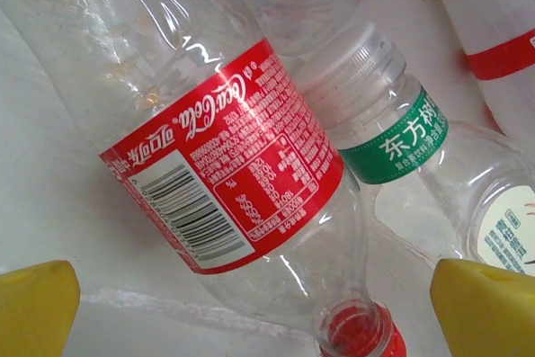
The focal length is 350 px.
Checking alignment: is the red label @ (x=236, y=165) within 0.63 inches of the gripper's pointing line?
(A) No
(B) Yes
A
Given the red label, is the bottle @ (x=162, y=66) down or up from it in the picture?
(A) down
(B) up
B
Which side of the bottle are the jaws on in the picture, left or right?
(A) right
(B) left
A
